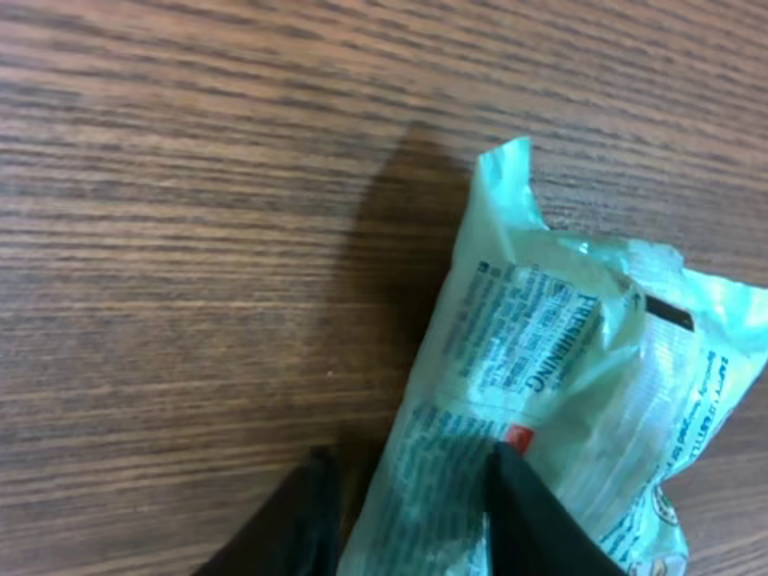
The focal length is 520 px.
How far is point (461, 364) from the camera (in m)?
0.08
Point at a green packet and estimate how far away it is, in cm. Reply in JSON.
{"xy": [596, 349], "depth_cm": 8.5}
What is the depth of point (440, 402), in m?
0.09
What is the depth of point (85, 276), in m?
0.08
